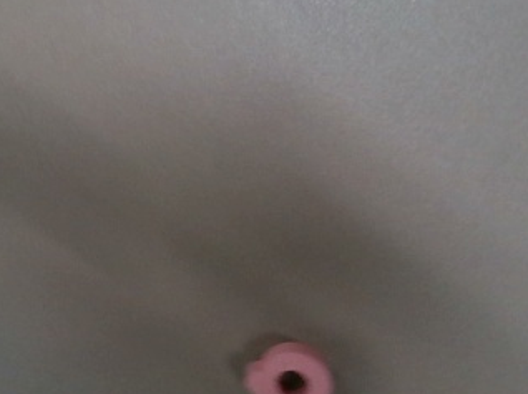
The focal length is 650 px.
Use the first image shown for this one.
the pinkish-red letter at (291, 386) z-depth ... 8.8 inches
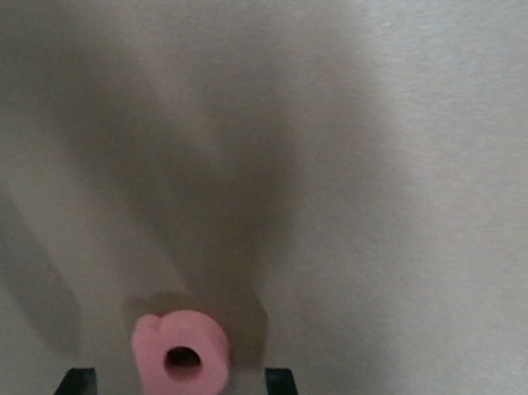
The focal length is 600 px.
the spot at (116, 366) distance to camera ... 6.6 inches
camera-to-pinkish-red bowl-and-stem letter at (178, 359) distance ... 6.5 inches
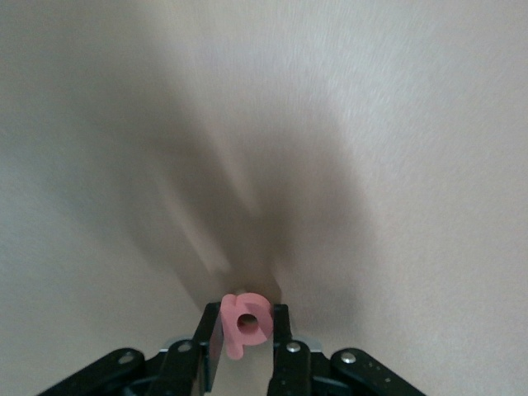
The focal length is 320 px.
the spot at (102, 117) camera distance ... 5.6 inches
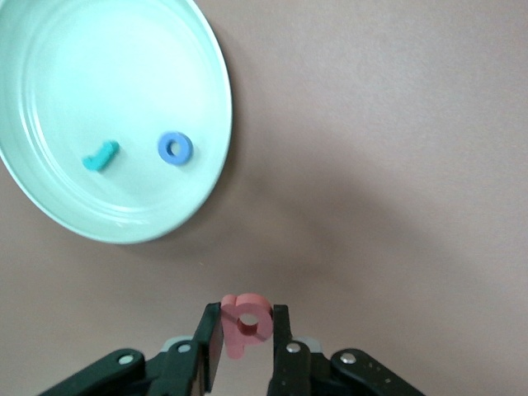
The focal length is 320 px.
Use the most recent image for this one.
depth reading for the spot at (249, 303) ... 5.9 inches
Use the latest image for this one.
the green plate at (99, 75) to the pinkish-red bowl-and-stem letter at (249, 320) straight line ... 8.2 inches
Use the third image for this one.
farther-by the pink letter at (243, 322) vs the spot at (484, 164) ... 0.9 inches
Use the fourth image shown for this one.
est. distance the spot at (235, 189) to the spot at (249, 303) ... 4.3 inches
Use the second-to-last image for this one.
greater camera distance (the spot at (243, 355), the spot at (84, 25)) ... The spot at (243, 355)
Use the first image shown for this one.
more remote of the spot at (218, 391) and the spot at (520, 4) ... The spot at (218, 391)
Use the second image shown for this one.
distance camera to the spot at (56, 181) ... 5.9 inches
